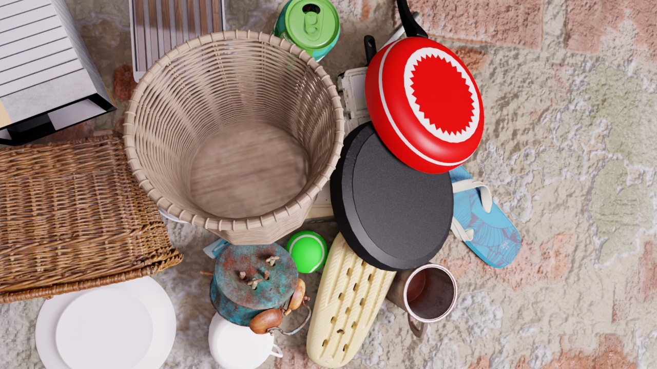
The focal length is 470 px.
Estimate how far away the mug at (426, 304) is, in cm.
75.3
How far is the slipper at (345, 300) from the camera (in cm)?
73.8
